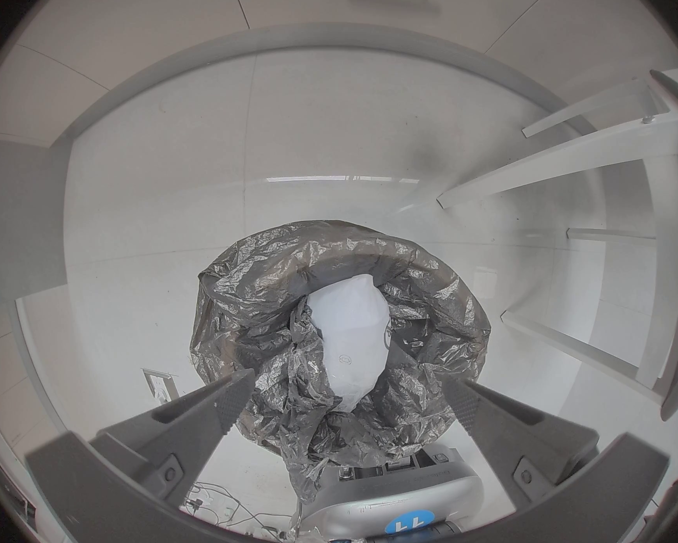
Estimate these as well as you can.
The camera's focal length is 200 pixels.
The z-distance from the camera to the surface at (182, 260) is 14 inches.
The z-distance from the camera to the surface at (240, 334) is 5 inches.
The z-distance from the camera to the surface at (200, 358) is 5 inches.
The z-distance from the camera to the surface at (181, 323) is 15 inches.
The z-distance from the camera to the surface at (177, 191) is 14 inches.
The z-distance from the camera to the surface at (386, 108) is 13 inches.
